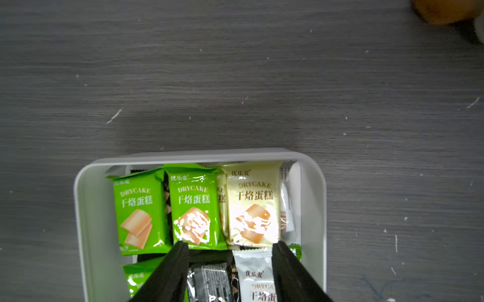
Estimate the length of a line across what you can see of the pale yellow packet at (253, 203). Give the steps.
True size ≈ 4.3 cm
Edge pixels: (228, 204), (279, 203)
Size in pixels = √((279 − 228)² + (204 − 203)²) = 51 px
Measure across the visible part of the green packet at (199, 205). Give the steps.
True size ≈ 4.2 cm
Edge pixels: (171, 209), (218, 204)
Size in pixels = √((218 − 171)² + (209 − 204)²) = 47 px
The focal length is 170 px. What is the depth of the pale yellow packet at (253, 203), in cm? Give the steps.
Distance = focal length × true size / size in pixels = 170 × 4.3 / 51 = 14.3 cm
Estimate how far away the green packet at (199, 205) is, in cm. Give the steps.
Distance = focal length × true size / size in pixels = 170 × 4.2 / 47 = 15.2 cm
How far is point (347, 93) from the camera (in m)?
0.157
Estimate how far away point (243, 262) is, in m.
0.151
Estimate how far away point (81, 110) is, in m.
0.188
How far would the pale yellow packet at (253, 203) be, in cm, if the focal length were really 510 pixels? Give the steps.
Distance = focal length × true size / size in pixels = 510 × 4.3 / 51 = 43.0 cm
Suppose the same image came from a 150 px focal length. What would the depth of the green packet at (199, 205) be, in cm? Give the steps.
Distance = focal length × true size / size in pixels = 150 × 4.2 / 47 = 13.4 cm
